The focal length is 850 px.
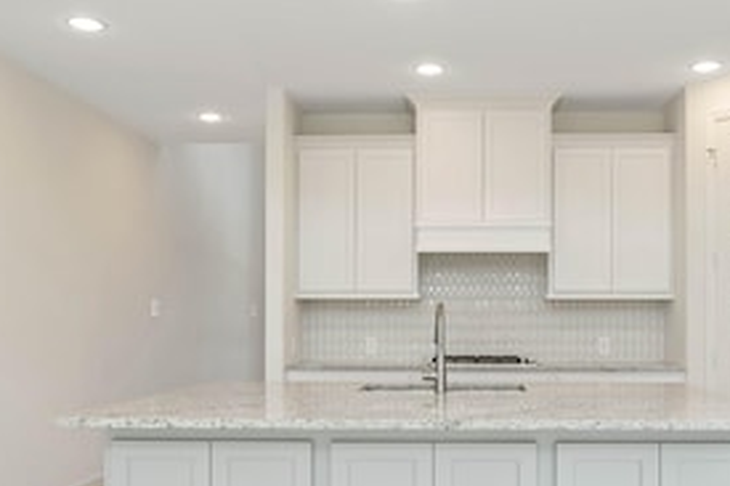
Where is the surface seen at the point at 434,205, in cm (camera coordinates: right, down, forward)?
(43, -21, 519)

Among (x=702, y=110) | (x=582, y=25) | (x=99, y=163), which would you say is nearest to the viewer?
(x=582, y=25)

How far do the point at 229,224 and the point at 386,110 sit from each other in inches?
117

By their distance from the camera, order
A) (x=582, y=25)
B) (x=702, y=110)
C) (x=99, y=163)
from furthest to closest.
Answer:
(x=99, y=163) → (x=702, y=110) → (x=582, y=25)

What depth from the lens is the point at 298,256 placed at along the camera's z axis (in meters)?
5.40

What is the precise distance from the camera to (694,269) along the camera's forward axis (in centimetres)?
473

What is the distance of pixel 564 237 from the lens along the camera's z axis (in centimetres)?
520

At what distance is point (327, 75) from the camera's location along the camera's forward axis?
495 cm

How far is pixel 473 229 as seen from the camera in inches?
203

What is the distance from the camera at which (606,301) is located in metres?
5.39

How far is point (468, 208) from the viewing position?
17.0 feet

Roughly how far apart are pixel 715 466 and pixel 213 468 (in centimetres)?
155

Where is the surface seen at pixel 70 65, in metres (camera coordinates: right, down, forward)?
(-1.55, -0.92, 4.89)

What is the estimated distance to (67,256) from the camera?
540 centimetres

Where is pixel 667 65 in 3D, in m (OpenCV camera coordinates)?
(1.64, -0.95, 4.58)

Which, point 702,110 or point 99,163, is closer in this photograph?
point 702,110

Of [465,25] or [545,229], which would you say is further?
[545,229]

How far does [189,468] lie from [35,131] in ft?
10.0

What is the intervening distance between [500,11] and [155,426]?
7.94ft

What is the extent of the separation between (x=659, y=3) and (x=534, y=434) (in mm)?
2152

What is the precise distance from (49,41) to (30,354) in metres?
1.68

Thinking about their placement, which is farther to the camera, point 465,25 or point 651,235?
point 651,235

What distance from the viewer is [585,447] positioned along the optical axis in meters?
2.50
